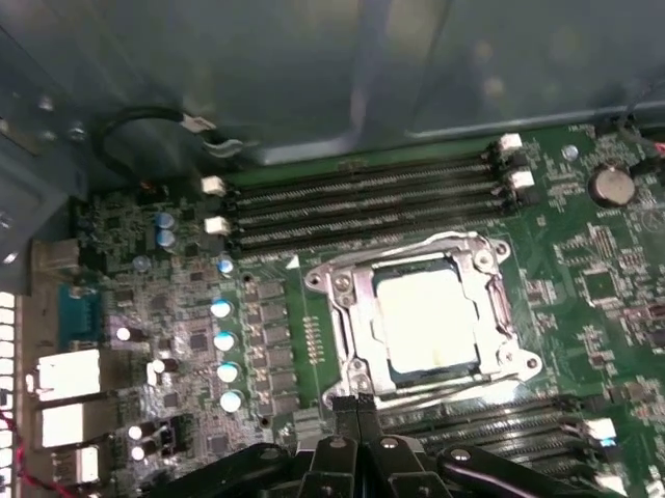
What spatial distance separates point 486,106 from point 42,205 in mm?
194

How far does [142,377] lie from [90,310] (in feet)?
0.129

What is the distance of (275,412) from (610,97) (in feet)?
0.734

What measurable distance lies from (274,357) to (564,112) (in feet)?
0.636

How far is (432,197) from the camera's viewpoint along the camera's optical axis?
0.686 feet

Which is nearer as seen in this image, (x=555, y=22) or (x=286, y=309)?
(x=555, y=22)

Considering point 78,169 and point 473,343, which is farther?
point 473,343

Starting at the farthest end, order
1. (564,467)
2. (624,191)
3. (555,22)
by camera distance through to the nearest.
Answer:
1. (624,191)
2. (564,467)
3. (555,22)

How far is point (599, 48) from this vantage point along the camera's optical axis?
16.7cm

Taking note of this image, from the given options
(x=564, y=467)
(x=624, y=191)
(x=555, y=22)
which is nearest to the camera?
(x=555, y=22)

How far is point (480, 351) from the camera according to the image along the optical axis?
0.613 ft

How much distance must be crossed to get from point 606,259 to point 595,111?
0.080 metres

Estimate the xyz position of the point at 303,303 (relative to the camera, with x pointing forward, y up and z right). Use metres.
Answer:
(0.197, -0.024, -0.013)

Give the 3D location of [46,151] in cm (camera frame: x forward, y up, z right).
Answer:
(14.7, 3.6, -10.2)

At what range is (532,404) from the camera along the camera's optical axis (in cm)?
18.6

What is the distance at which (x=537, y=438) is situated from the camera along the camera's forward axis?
18.1cm

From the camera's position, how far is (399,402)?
18.5 cm

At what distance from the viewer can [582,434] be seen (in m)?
0.175

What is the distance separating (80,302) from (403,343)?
0.489ft

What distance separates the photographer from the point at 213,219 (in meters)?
0.187

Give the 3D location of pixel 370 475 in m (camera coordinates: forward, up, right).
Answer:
(0.107, -0.058, 0.010)

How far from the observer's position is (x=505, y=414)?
18.5cm

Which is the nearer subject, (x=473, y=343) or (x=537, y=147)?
(x=473, y=343)
